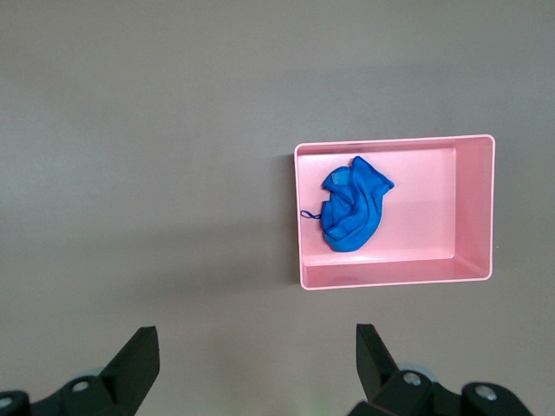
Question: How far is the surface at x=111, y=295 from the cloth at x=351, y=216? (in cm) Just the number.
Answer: 49.7

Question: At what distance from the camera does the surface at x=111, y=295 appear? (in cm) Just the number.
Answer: 66.6

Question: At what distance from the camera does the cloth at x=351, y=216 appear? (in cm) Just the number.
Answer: 61.6

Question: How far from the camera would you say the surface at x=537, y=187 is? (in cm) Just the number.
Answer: 63.8

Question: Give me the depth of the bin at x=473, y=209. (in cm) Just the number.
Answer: 59.1

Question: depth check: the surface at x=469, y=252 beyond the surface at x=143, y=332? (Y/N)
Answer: Y

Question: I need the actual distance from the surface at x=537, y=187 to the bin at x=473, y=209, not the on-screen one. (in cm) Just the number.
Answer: 16.4

